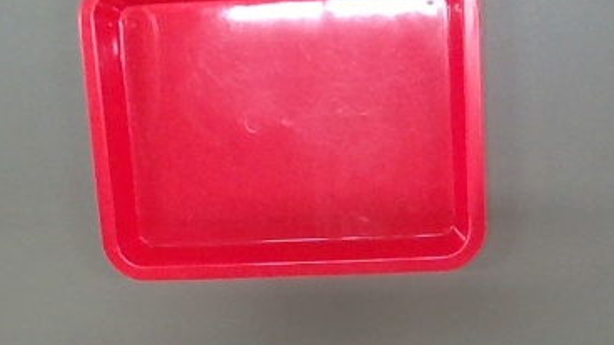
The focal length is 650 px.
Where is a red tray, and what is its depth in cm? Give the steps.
Position in the image: (287, 109)
Endpoints: (92, 132), (480, 108)
Apparent span = √((480 − 92)² + (132 − 108)²) = 389 px
True span ≈ 33.0 cm
Depth = focal length × true span ÷ apparent span = 650 × 33.0 ÷ 389 = 55.1 cm
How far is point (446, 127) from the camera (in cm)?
55.9
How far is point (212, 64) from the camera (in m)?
0.564
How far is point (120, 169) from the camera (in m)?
0.572
